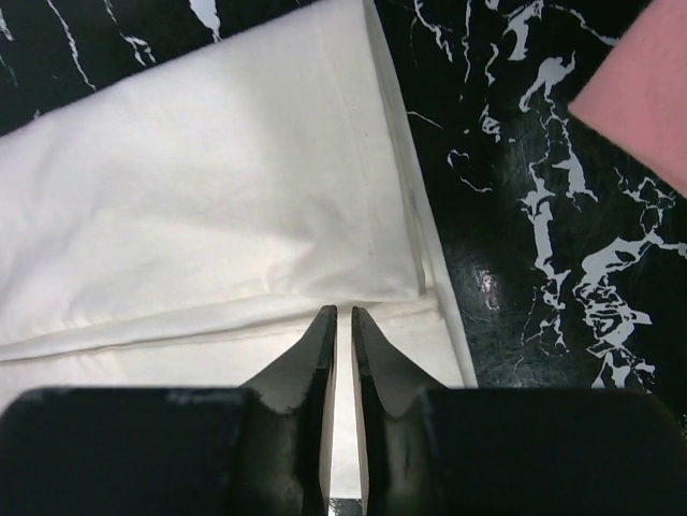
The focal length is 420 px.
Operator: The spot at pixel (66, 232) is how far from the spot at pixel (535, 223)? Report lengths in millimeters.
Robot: 222 millimeters
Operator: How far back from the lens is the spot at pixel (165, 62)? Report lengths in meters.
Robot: 0.173 meters
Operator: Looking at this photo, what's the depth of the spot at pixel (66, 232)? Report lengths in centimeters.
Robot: 20.9 centimeters
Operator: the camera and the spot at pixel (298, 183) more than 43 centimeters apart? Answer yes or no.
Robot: no
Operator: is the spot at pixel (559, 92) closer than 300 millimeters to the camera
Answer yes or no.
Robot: yes
